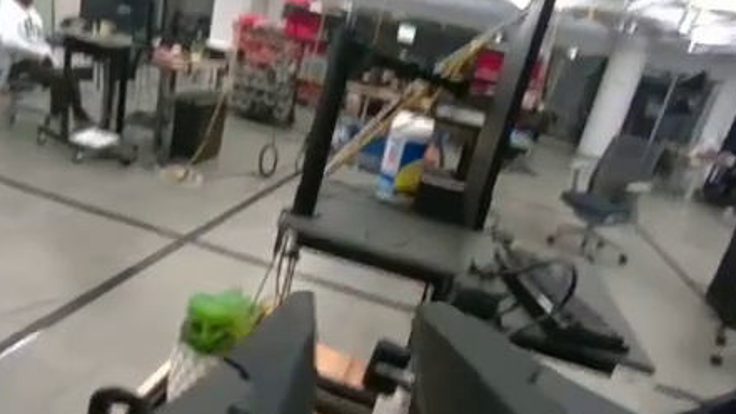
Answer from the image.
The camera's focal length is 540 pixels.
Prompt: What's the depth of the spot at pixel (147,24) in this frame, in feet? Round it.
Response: 14 feet

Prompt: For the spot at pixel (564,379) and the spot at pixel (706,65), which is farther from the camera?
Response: The spot at pixel (706,65)

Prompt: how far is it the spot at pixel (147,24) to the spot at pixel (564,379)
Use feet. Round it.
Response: 16 feet

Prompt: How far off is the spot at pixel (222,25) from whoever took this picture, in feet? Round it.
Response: 15 feet

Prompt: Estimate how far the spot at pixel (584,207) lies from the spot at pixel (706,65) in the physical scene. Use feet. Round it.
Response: 5 feet

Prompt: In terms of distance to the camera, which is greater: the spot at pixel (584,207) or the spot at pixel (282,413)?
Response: The spot at pixel (584,207)

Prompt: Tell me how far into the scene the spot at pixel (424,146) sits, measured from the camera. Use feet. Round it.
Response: 8 feet

